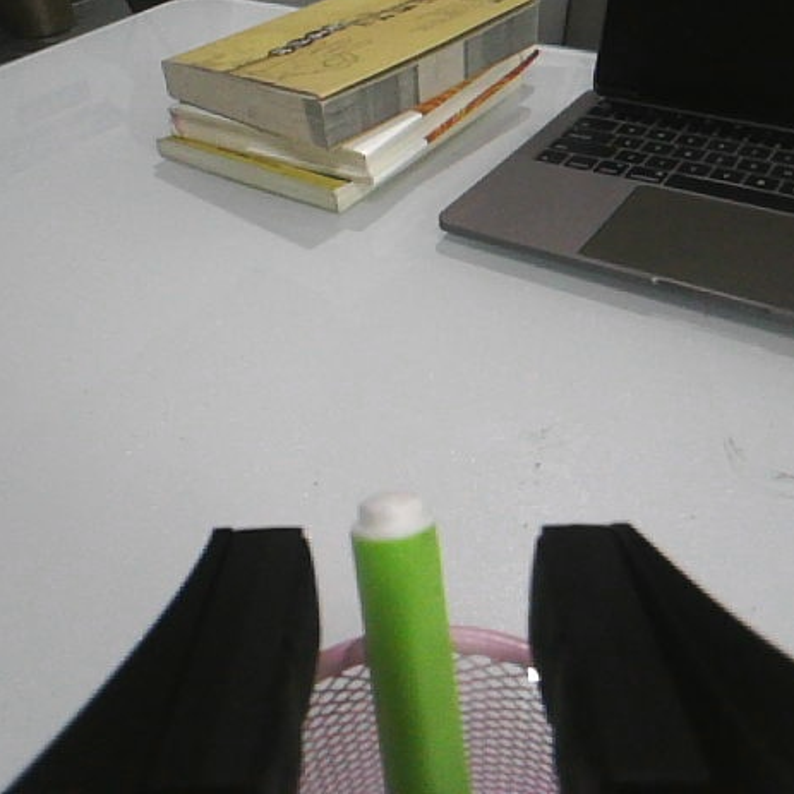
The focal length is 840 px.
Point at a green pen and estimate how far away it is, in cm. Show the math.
Pixel: (395, 537)
Endpoints: (367, 651), (449, 640)
Size in pixels = sqrt((449 - 367)**2 + (651 - 640)**2) = 83 px
True size ~ 1.1 cm
Depth = focal length * true size / size in pixels = 840 * 1.1 / 83 = 11.1 cm
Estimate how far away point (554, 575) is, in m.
0.101
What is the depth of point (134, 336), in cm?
40.9
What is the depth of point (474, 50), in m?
0.533
